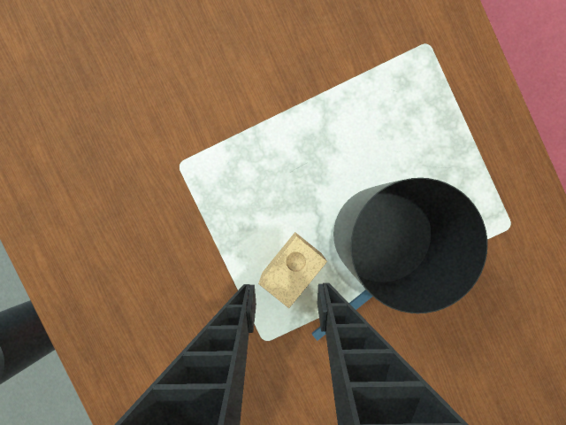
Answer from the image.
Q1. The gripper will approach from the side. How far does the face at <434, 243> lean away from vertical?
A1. 2 degrees

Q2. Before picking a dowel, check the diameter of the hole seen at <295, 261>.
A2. 2 centimeters

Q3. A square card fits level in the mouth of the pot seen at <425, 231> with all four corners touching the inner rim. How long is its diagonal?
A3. 12 centimeters

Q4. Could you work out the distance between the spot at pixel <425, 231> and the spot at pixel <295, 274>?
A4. 18 centimeters

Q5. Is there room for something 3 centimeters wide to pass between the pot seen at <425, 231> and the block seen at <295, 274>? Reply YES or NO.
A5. NO

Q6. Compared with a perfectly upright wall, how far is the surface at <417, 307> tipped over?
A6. 0 degrees

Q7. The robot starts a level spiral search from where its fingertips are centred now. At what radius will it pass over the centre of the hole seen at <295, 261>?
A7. 2 centimeters

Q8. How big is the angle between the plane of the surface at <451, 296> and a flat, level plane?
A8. 90 degrees

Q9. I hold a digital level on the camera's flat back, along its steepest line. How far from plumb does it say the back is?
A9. 88 degrees

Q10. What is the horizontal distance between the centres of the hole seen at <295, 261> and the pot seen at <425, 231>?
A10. 11 centimeters

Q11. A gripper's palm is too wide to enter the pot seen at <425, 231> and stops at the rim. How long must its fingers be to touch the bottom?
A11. 10 centimeters

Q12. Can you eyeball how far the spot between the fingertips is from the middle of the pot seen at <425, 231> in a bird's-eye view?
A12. 12 centimeters

